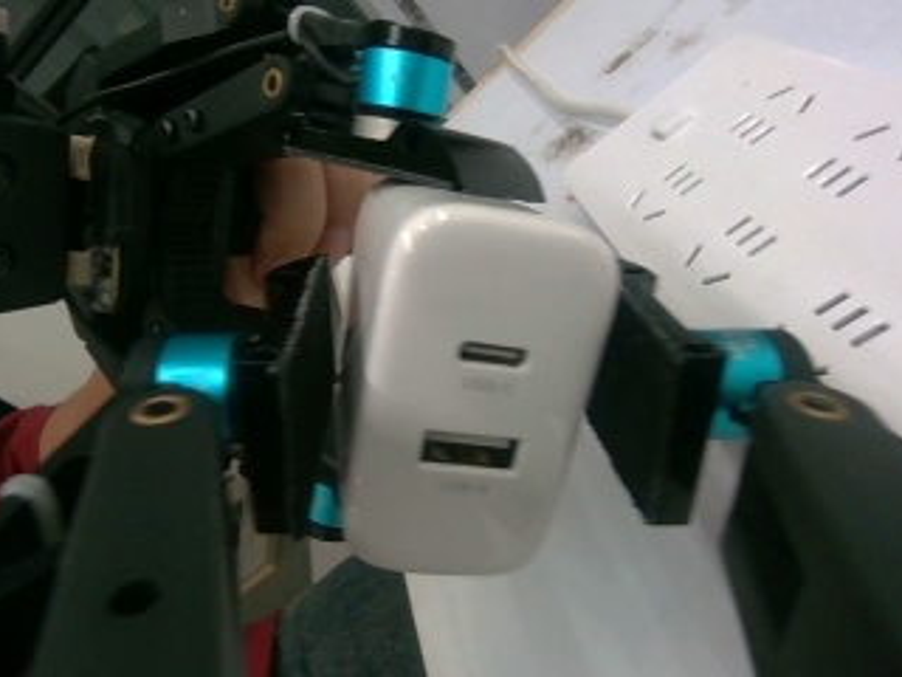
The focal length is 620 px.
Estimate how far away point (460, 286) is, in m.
0.085
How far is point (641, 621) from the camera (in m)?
0.158
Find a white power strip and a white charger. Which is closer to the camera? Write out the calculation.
White power strip: at (793, 184), depth ≈ 17.2 cm
White charger: at (486, 283), depth ≈ 8.5 cm
Compare the depths: 8.5 < 17.2
Closer to the camera: white charger
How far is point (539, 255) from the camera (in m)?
0.085
